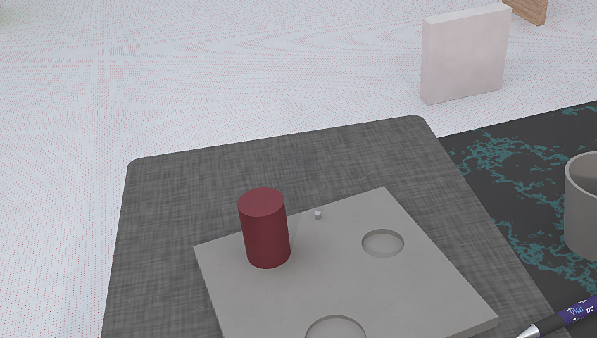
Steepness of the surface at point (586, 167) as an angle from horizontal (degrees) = 81
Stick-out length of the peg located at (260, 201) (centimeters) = 6.4
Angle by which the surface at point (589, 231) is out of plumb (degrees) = 9
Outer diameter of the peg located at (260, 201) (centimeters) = 4.2
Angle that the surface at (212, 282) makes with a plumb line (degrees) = 90
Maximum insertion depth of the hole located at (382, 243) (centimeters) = 0.6
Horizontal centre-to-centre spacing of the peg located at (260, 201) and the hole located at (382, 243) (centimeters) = 11.0
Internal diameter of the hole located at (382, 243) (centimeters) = 4.1
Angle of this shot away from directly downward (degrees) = 55
